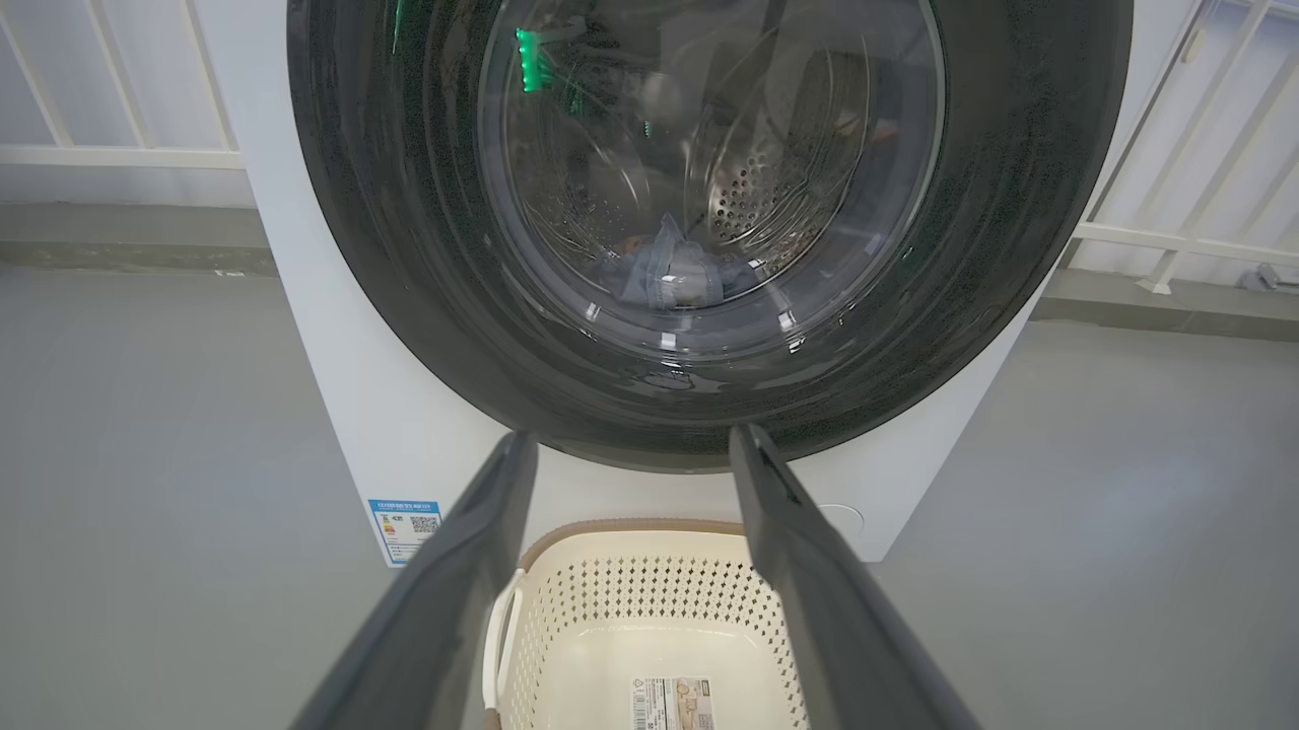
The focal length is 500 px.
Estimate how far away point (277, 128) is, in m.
0.288
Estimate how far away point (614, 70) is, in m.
0.301
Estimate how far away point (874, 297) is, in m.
0.354
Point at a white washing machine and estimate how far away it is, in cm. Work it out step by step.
Location: (521, 239)
Endpoints: (283, 282), (1041, 282)
Span in pixels = 1041 - 283 = 758 px
Real span: about 51.6 cm
Depth = focal length * real span / span in pixels = 500 * 51.6 / 758 = 34.0 cm
